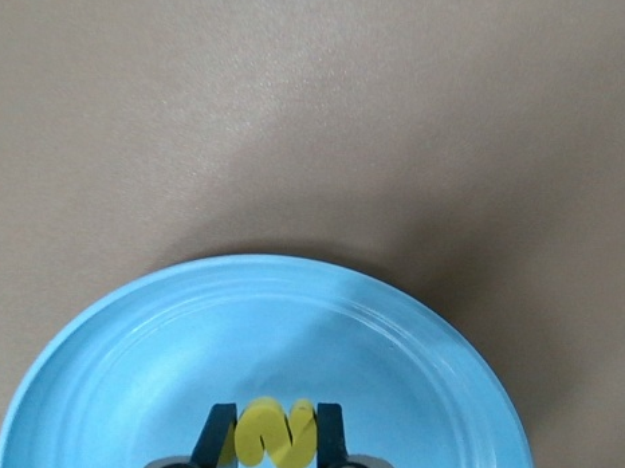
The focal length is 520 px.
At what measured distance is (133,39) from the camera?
18.5 cm

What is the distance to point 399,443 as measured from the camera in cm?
20.1

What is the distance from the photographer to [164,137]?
19.1 cm

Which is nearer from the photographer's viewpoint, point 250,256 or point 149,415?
point 250,256

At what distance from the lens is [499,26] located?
18.3 centimetres

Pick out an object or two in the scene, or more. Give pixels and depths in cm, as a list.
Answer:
- blue plate [90, 380]: 19.6 cm

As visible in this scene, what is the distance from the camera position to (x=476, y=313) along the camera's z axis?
0.655 ft

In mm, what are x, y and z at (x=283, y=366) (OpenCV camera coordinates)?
(-11, 51, 198)

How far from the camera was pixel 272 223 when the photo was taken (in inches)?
7.68

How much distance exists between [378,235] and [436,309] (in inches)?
1.44

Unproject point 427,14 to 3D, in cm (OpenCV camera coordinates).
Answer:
(4.0, -7.7, 18.3)

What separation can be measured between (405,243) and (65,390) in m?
0.140

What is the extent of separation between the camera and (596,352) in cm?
20.2

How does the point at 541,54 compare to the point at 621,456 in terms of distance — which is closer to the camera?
the point at 541,54

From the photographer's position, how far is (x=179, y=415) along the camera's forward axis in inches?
7.94

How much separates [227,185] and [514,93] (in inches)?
4.30

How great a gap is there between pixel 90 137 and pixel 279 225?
77mm
